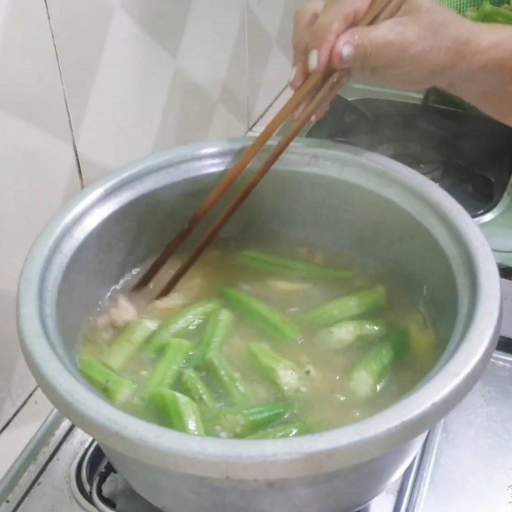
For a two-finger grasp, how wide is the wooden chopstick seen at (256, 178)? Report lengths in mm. 6
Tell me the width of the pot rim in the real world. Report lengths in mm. 226
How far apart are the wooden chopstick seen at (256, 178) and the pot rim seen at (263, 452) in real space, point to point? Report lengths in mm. 209
